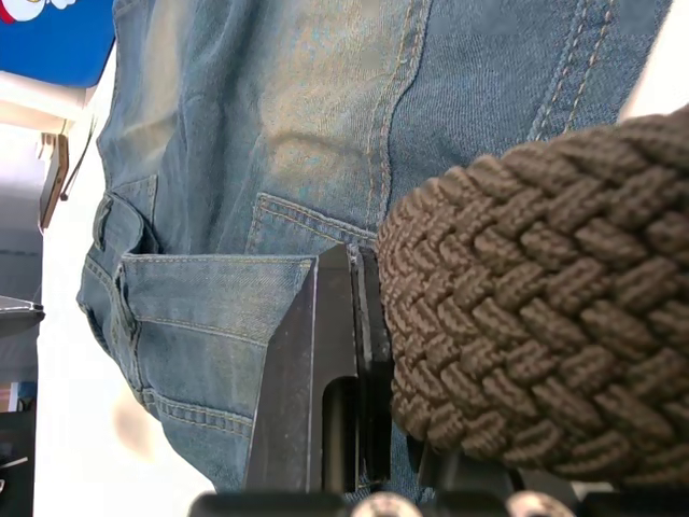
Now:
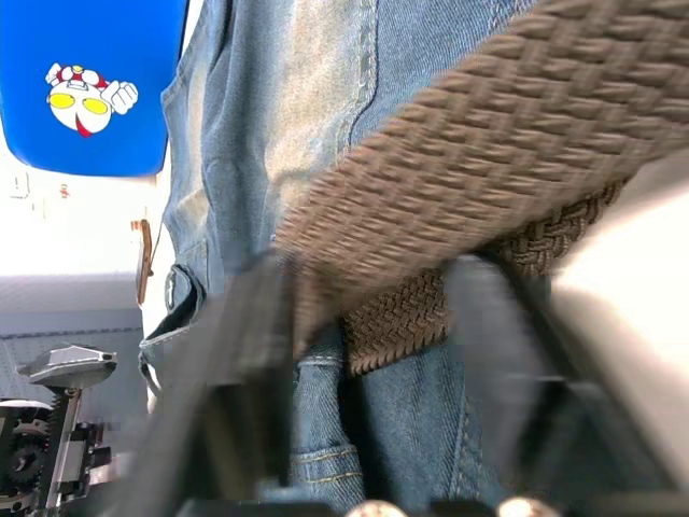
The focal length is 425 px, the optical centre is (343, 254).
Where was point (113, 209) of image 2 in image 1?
[25, 116]
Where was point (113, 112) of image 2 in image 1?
[48, 3]
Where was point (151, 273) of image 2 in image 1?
[64, 197]
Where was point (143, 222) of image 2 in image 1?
[61, 138]
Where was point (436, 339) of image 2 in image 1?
hidden
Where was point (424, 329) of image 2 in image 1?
hidden
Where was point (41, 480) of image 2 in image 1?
out of view
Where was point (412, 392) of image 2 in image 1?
hidden
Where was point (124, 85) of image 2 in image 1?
out of view
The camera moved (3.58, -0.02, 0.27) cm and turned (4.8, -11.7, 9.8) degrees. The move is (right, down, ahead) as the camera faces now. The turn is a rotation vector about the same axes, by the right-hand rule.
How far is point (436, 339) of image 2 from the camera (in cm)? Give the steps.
Same point in image 1: hidden, so can't triangulate
Depth ≈ 11.2 cm
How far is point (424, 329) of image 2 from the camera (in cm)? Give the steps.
Same point in image 1: hidden, so can't triangulate
Depth ≈ 11.4 cm
